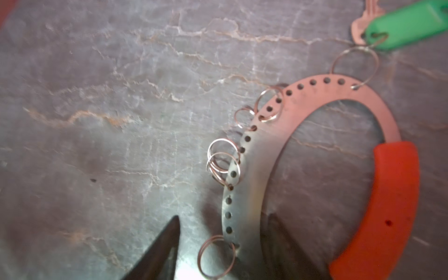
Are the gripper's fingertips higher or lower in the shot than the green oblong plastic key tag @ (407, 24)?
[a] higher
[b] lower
[b]
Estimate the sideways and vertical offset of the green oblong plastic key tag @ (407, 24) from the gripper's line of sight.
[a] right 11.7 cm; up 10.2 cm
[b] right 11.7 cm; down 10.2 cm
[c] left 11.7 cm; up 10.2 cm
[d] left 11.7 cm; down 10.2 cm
[a]
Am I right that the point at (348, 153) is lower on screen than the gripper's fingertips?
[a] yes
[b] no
[b]
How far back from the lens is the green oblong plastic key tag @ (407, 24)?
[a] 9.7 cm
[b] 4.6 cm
[a]
